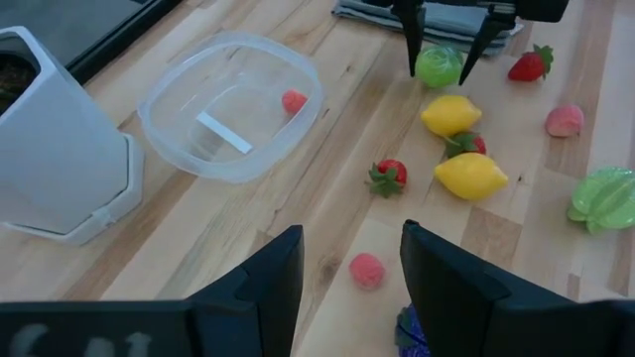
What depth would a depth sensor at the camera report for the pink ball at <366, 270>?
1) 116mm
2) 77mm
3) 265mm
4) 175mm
3

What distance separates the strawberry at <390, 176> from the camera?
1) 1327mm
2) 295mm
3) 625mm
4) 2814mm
2

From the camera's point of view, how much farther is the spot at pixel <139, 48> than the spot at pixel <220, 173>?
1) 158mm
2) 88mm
1

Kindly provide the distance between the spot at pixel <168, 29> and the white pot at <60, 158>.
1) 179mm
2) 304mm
2

